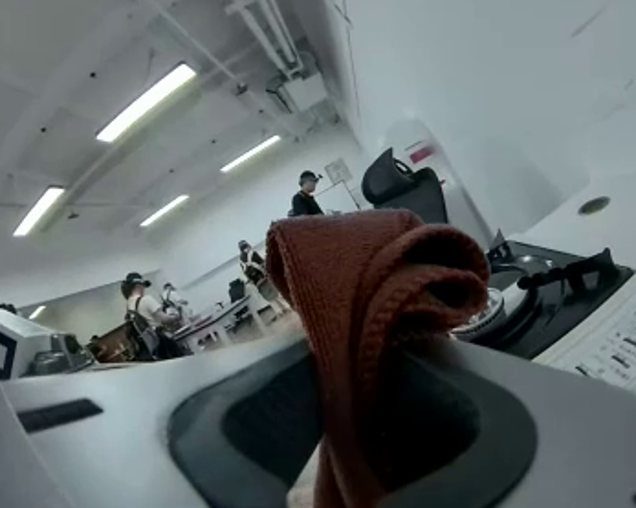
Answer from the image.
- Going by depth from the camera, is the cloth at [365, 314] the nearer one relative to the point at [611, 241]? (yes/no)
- yes
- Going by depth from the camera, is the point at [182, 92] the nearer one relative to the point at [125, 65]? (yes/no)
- no
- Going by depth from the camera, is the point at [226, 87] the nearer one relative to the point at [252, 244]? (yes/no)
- yes
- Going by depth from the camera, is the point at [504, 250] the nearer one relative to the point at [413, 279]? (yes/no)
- no
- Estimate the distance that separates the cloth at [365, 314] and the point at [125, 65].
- ~3.71 metres
